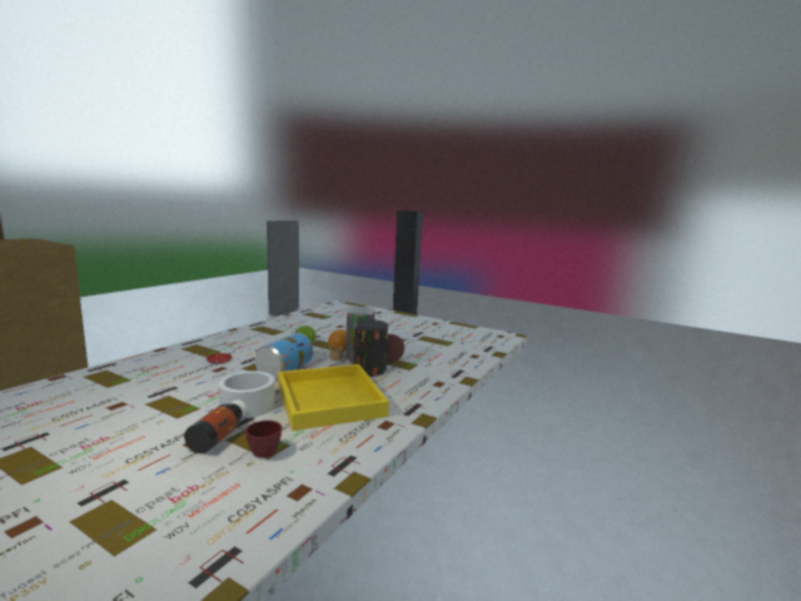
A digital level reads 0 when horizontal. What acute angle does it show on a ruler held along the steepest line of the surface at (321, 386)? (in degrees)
About 0 degrees
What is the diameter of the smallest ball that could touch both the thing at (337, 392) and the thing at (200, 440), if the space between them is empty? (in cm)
About 6.5 centimetres
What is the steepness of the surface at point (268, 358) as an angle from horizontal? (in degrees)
About 90 degrees
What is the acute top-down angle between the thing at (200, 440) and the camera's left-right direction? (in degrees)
About 77 degrees
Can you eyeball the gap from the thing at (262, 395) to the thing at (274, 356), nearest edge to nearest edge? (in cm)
About 5.9 centimetres
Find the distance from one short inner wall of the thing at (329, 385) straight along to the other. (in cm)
About 17.0 centimetres
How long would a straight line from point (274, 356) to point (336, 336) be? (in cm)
About 20.6 centimetres
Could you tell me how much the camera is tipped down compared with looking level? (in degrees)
About 13 degrees
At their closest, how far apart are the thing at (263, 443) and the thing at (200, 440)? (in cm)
About 3.8 centimetres
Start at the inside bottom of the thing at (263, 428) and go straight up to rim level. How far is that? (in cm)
About 3.3 centimetres
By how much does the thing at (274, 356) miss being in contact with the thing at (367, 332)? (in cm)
About 9.0 centimetres
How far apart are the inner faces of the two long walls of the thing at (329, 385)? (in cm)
About 15.0 centimetres
